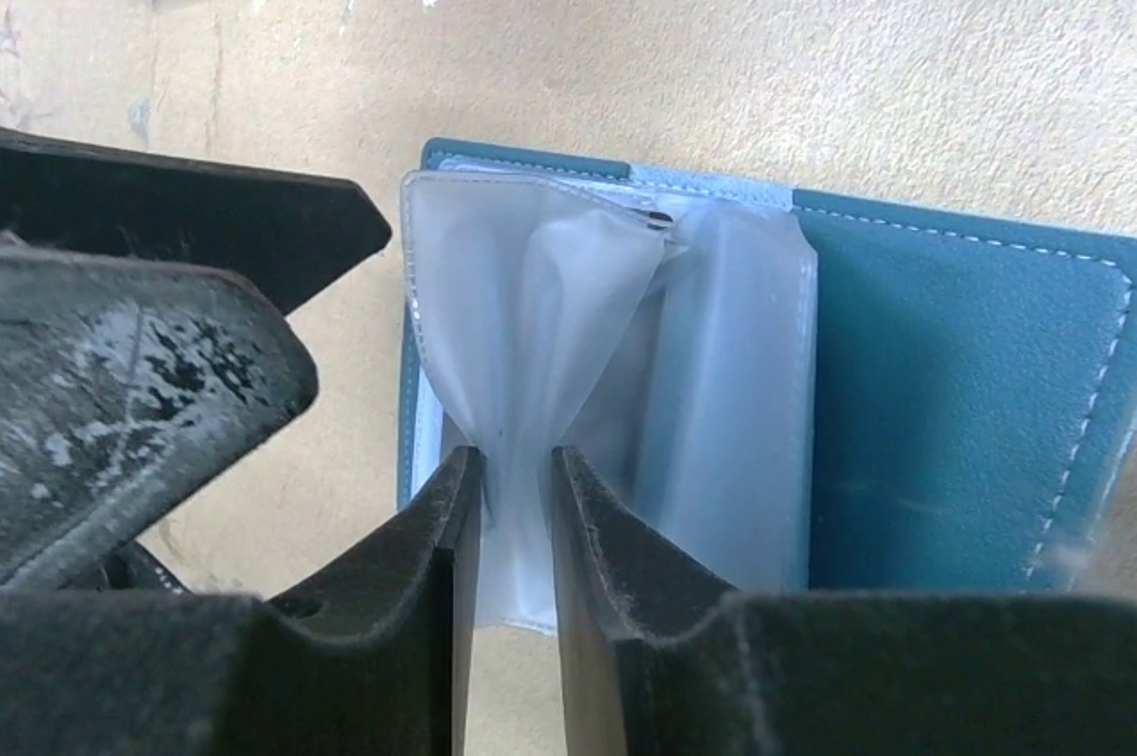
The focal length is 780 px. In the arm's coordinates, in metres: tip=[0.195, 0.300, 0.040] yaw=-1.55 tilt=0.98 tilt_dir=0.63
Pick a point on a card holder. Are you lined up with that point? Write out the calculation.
Card holder: at (966, 405)
Going straight down, the gripper lands at: (526, 457)
Gap right in the image ≈ 0.070 m
Gap up in the image ≈ 0.016 m
Image right, in the arm's axes = (cos(yaw), sin(yaw)) = (cos(-1.55), sin(-1.55)) = (0.021, -1.000)
Image up, in the arm's axes = (-sin(yaw), cos(yaw)) = (1.000, 0.021)
Move = gap right · image right + gap up · image up = 0.070 · (0.021, -1.000) + 0.016 · (1.000, 0.021) = (0.017, -0.070) m
New position = tip + move = (0.195, 0.300) + (0.017, -0.070) = (0.212, 0.230) m
Distance to move = √(0.017² + (-0.070)²) = 0.072 m
Lined up (within 0.02 m)? 0.072 ≥ 0.02, so no
